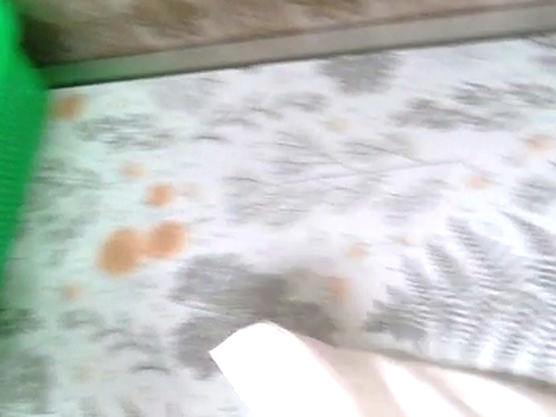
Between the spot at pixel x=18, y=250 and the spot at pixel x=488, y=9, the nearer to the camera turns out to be the spot at pixel x=488, y=9.
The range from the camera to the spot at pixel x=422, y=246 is 15.5in.
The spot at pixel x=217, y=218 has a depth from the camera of 18.0in.
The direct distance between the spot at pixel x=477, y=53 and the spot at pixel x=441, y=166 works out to 3.3in.
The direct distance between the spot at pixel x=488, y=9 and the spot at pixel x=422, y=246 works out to 6.9in.
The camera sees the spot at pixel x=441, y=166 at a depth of 16.1in.
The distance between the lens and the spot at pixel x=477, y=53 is 16.8in.
